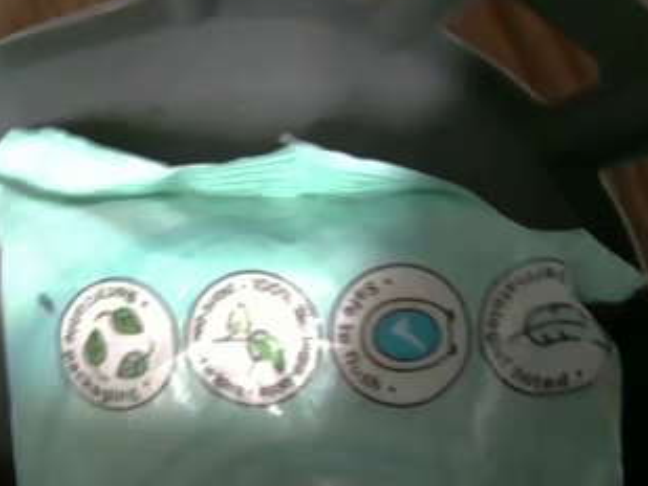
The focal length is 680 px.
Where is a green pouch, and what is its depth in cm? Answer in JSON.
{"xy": [296, 325], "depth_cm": 7.0}
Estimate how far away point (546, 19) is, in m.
0.073
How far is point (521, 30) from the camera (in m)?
0.077
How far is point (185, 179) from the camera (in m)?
0.077
